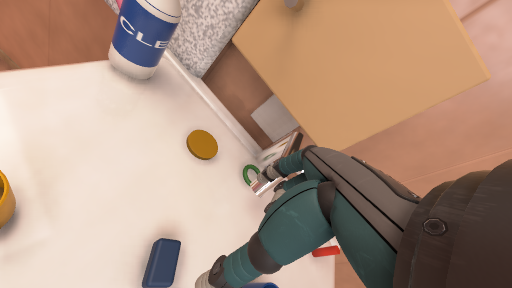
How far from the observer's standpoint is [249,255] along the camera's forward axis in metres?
0.08

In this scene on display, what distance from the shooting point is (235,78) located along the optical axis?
21.62 inches

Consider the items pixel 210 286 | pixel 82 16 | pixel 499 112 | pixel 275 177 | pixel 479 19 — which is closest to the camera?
pixel 210 286

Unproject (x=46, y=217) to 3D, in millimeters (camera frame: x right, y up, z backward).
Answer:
(-237, -83, -207)

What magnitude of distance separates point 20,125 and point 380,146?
0.68 metres

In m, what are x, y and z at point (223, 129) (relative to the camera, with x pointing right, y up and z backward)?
(-0.086, 0.038, -0.482)

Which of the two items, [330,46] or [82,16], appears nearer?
[330,46]

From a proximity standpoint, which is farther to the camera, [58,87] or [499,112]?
[499,112]

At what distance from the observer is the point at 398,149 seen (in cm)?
47.9

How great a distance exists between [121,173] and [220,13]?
14.70 inches

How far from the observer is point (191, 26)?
0.43 metres

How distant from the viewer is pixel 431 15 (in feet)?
0.76

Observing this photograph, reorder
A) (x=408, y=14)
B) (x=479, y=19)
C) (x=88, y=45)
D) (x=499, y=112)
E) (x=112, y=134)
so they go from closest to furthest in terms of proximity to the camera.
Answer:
(x=408, y=14) → (x=112, y=134) → (x=479, y=19) → (x=499, y=112) → (x=88, y=45)

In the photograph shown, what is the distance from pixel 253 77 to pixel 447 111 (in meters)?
0.47

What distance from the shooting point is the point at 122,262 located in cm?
23.2

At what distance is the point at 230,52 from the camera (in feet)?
1.70

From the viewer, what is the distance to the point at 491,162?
42.1cm

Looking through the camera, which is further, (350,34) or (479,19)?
(479,19)

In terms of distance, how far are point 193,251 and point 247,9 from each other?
0.48 metres

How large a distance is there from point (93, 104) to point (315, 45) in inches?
14.61

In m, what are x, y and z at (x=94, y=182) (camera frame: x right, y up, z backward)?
(-0.221, -0.053, -0.250)

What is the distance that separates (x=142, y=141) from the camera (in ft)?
1.06

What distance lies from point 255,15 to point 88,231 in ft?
1.27
